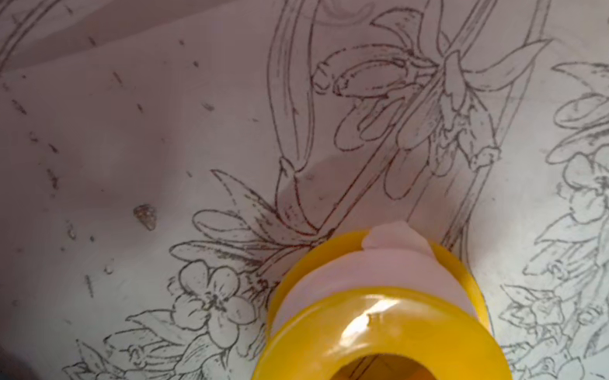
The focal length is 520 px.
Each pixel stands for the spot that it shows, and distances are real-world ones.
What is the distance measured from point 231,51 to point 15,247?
7.0cm

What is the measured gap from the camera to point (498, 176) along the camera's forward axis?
0.391 feet

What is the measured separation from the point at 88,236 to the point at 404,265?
7.6cm

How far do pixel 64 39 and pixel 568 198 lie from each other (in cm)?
11.9

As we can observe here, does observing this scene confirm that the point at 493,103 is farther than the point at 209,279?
No

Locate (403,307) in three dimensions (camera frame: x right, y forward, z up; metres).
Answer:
(0.020, 0.105, -0.021)

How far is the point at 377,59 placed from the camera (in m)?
0.113

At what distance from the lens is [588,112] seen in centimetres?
11.1

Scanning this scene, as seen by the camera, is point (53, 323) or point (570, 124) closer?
point (570, 124)

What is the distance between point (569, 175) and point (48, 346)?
136 millimetres

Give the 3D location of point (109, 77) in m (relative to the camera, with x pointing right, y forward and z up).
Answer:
(-0.042, 0.122, 0.024)

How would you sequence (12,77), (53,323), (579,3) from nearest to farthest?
(579,3) → (12,77) → (53,323)

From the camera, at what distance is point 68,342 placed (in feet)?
0.487

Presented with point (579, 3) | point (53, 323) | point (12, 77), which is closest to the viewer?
point (579, 3)

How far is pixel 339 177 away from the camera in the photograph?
0.124 m

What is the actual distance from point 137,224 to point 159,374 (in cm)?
4.0

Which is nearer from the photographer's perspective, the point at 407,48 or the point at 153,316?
the point at 407,48

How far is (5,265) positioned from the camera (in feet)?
0.466

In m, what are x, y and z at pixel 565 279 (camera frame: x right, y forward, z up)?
(0.067, 0.127, -0.021)

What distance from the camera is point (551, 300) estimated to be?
0.130 meters

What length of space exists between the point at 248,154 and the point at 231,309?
0.039 m

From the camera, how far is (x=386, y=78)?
0.114 m

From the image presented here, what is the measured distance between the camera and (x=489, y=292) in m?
0.130
